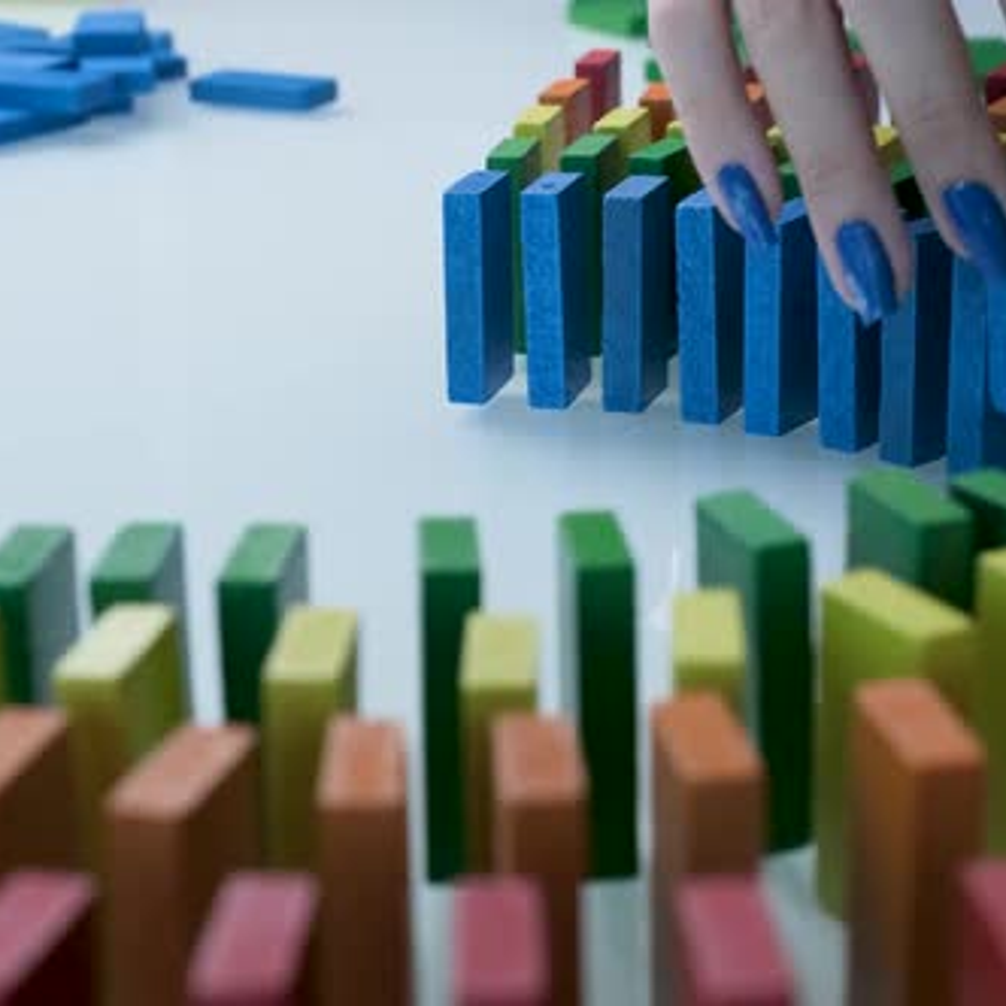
Q: Could you tell me how far apart the wooden domino block located at (871,656) and the green wooden block located at (768,643) really are? In mm, please.
A: about 26 mm
Q: Which lies at the greater depth: the spot at pixel (171,349) or the spot at pixel (707,752)?
A: the spot at pixel (171,349)
Q: I'd like to know how much farther the spot at pixel (519,501) is than the spot at pixel (589,586) from where the camera is. In mm, please.
A: about 160 mm
Q: How far does the camera sit from the green wooden block located at (768,643)? In mm, please.
A: about 476 mm
Q: Distance between the spot at pixel (171,349) and the spot at pixel (589,586) please
In mm, please.
A: about 271 mm
Q: Can you measure the spot at pixel (519,501) to the spot at pixel (707,752)? In mm, please.
A: about 210 mm
Q: Along the viewing direction, how far away is the wooden domino block located at (871,656)? In mm, please.
A: about 453 mm
